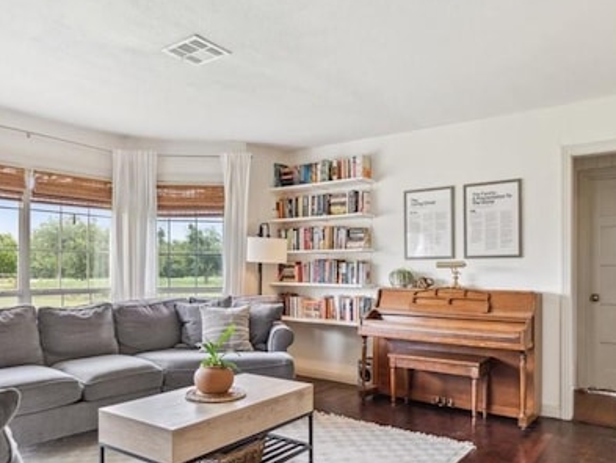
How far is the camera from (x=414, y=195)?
463 cm

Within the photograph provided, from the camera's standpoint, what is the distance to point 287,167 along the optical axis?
5.34 metres

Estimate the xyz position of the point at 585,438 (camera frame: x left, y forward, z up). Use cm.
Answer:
(-187, 335, -140)

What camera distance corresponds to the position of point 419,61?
3132 millimetres

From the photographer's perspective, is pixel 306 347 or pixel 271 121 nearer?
pixel 271 121

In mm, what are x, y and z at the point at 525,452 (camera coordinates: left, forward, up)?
(-1354, 3070, -1382)

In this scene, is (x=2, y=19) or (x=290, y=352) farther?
(x=290, y=352)

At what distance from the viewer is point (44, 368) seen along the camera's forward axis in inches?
128

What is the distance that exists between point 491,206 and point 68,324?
3.49 metres

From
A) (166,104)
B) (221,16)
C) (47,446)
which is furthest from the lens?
(166,104)

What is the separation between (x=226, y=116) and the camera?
4.22m

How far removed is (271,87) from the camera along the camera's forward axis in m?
3.53

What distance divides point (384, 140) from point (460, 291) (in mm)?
1637

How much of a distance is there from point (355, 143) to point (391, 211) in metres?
0.80

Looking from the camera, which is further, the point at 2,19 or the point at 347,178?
the point at 347,178

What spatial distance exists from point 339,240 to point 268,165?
1.15 meters

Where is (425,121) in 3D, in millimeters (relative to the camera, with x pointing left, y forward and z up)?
(-1000, 4379, 930)

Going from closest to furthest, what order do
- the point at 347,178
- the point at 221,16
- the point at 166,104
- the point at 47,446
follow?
the point at 221,16
the point at 47,446
the point at 166,104
the point at 347,178

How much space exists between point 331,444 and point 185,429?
1.30m

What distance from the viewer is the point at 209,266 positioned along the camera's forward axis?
516cm

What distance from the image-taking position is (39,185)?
424cm

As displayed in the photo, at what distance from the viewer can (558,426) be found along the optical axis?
363 cm

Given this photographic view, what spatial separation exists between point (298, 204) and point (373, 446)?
9.06 feet
